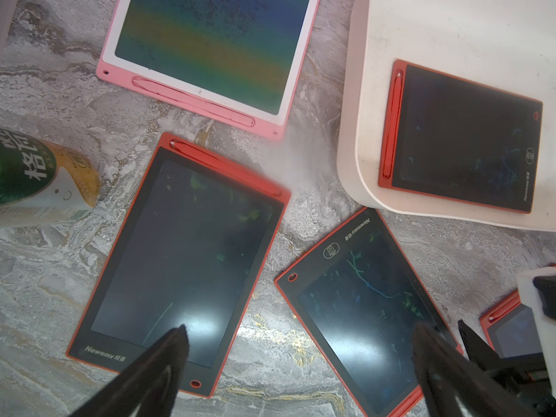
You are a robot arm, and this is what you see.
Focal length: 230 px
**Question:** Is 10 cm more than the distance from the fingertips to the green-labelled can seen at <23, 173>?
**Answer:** no

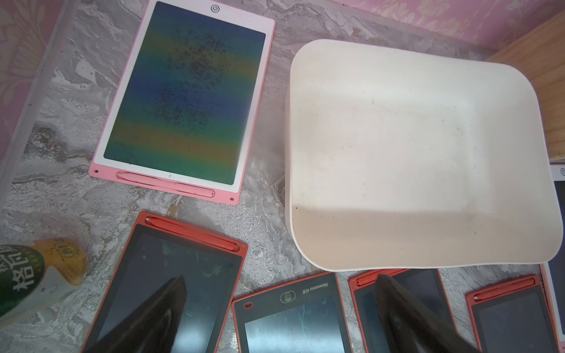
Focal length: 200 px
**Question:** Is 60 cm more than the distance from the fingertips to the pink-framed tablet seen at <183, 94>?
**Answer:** yes

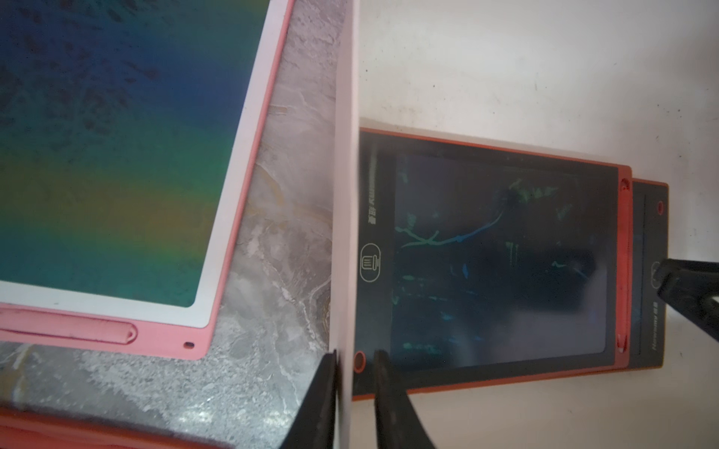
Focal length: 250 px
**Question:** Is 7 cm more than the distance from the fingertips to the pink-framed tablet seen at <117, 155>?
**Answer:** no

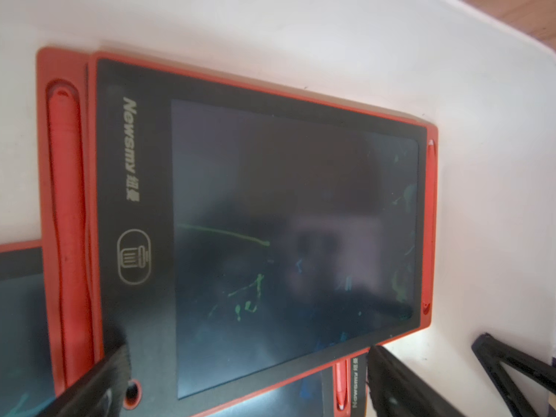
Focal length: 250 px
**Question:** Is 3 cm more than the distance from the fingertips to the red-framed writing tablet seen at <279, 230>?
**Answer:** no

